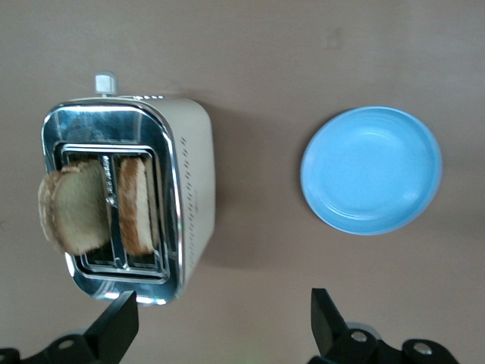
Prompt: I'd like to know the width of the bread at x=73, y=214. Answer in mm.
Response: 68 millimetres

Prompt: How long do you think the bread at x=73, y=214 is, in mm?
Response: 98 millimetres

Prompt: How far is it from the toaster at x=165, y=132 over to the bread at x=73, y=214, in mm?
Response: 132 millimetres

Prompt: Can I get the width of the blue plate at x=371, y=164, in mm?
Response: 204 millimetres

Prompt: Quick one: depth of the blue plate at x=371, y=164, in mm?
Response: 451 millimetres

